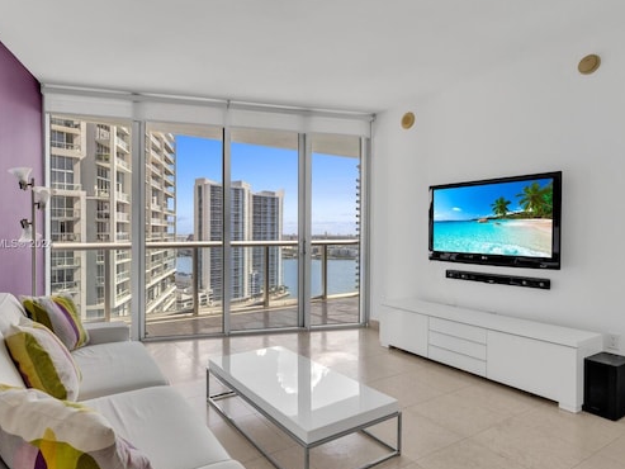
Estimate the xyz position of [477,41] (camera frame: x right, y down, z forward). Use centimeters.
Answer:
(119, -140, 319)

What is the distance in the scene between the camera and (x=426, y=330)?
3828 mm

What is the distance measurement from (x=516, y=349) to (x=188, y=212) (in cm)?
335

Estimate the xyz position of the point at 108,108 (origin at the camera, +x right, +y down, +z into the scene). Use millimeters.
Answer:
(-2005, -1235, 4149)

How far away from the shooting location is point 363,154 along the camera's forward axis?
17.2 feet

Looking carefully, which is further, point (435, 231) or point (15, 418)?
point (435, 231)

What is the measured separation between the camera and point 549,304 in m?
3.38

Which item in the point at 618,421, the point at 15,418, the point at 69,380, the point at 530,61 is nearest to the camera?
the point at 15,418

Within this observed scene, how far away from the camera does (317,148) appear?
5.09m

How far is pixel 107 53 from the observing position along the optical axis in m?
3.32

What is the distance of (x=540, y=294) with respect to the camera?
3.44 metres

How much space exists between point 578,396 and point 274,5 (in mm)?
3128

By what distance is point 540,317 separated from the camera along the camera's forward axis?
3441 millimetres

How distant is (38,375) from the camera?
1.62 meters

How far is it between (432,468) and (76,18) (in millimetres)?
3416

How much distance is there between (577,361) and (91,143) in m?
4.61

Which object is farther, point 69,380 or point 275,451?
point 275,451

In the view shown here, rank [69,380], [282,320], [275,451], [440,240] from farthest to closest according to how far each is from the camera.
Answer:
[282,320] > [440,240] > [275,451] > [69,380]

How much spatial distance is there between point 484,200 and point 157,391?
3017 millimetres

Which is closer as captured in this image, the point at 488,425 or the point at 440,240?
the point at 488,425

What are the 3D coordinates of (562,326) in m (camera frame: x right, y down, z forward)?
(1.88, 0.69, 3.28)

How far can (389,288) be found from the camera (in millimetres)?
4902

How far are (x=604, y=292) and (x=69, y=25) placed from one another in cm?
413
